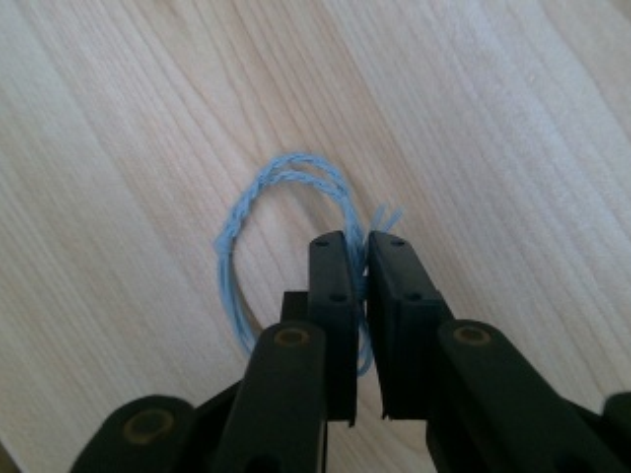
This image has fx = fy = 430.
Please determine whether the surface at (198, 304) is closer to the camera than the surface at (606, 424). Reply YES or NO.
NO
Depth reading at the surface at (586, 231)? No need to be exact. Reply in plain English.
5 in from the camera.
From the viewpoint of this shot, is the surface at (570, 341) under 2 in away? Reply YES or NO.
NO
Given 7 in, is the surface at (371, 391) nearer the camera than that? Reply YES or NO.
YES
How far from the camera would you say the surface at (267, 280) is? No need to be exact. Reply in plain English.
Close to 5 in.
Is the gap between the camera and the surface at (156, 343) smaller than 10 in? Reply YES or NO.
YES
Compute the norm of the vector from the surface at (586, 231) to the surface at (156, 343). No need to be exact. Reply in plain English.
It comes to 5 in.
